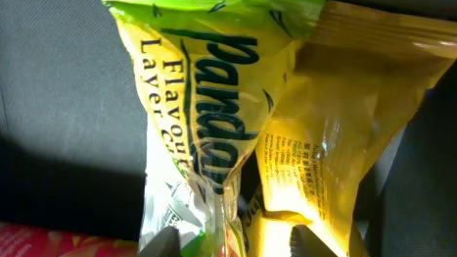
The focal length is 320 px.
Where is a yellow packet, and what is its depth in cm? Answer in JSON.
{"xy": [378, 55], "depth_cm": 9.3}
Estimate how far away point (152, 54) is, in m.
0.081
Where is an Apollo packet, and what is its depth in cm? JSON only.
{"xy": [212, 36], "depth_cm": 7.8}
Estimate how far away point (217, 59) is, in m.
0.080
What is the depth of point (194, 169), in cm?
9.2
